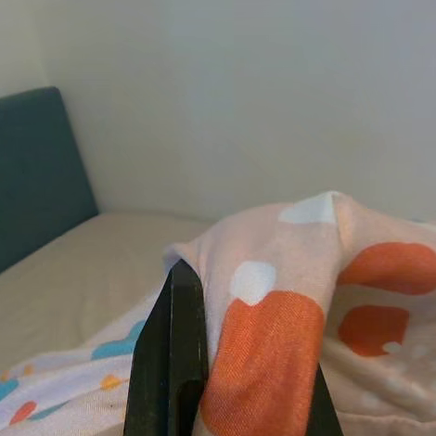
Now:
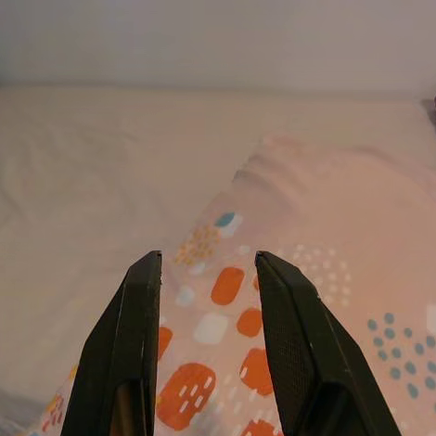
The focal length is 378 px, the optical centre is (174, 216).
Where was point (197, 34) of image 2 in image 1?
[281, 180]
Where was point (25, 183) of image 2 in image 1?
[100, 319]
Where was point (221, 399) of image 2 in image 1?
out of view
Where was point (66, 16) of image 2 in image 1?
[161, 158]
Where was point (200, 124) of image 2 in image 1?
hidden
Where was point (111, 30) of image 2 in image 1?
[200, 171]
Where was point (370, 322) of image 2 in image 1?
out of view
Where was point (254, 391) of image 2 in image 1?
out of view
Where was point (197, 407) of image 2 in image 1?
out of view
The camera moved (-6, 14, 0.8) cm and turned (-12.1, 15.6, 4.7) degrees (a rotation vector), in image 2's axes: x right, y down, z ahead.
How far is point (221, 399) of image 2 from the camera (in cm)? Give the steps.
Match in image 1: out of view, so can't triangulate
Estimated depth ≈ 24.5 cm
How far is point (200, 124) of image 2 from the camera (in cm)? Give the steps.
Match in image 1: hidden, so can't triangulate
Estimated depth ≈ 82.9 cm
